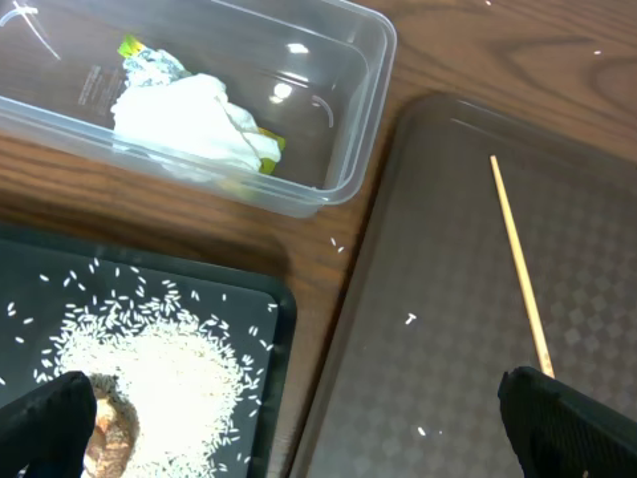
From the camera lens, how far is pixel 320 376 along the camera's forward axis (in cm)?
33.0

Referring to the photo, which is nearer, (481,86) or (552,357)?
(552,357)

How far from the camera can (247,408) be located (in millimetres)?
314

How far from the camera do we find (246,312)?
32.6 centimetres

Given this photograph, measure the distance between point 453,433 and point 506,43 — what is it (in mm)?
350

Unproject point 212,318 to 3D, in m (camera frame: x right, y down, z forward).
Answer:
(-0.080, 0.059, 0.321)

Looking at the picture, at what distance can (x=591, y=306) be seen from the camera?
37.4cm

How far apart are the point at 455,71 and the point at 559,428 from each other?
378 mm

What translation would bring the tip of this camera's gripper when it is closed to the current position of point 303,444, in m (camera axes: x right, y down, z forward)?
(-0.006, 0.117, 0.221)

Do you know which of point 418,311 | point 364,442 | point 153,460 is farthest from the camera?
point 418,311

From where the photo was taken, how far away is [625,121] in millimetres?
416

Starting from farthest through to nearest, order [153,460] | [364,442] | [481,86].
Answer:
[481,86] → [364,442] → [153,460]

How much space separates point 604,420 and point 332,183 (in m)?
0.271

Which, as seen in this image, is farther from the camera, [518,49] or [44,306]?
[518,49]

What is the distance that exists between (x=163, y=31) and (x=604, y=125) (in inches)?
16.00

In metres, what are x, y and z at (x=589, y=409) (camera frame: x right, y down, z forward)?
(0.045, 0.029, 0.074)

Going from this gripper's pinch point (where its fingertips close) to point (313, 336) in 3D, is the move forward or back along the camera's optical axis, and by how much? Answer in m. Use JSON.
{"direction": "forward", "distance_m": 0.240}

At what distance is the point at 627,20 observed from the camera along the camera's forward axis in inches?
17.20

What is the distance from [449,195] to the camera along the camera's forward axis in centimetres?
37.1

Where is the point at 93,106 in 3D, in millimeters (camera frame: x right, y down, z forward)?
(-181, -106, 336)

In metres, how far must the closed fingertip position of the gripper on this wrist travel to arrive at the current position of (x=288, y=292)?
0.229

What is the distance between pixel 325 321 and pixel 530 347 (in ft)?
0.558

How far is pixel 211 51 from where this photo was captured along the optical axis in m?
0.360

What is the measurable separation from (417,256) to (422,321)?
0.172ft

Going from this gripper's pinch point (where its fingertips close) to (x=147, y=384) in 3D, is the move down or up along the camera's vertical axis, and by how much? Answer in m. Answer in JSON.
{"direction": "down", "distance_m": 0.071}

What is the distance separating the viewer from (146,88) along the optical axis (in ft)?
0.975

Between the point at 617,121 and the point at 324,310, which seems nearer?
the point at 324,310
